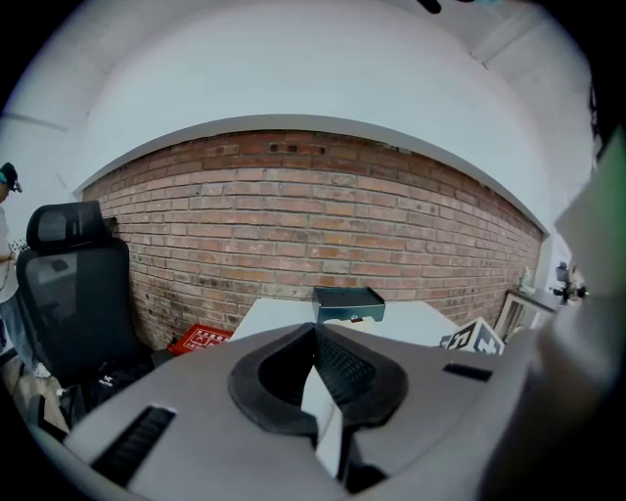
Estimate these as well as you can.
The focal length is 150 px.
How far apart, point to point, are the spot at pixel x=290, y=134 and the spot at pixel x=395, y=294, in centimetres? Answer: 83.6 cm
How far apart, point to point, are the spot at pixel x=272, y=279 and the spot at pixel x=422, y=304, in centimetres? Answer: 71.5 cm
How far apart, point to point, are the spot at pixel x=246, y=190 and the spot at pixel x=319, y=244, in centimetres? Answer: 36.5 cm
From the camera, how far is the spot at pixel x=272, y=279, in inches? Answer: 23.6 in
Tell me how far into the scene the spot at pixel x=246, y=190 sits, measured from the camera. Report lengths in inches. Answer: 21.3 in
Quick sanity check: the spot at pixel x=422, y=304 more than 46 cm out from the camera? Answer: Yes
